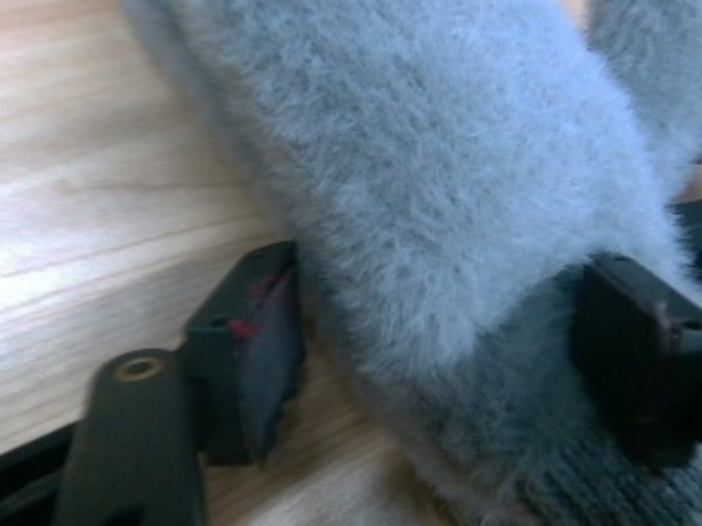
Of the point at 259,502 and the knit cuff at 593,494, nearest the camera position is the knit cuff at 593,494.
Relative to the camera, the point at 573,312 sits at a depth of 9.1 centimeters.
The camera sees the point at 665,378 at a depth of 6.5 centimeters.
The range from the camera to the point at 646,349 is 6.8 centimeters.
Judging by eye, the point at 354,470 is 11.1 centimeters from the camera.
Seen from the camera, the point at 652,281 lies at a depth of 7.7 centimeters.
The actual distance between the knit cuff at 593,494 and the point at 643,397 is close to 2.0 centimeters.
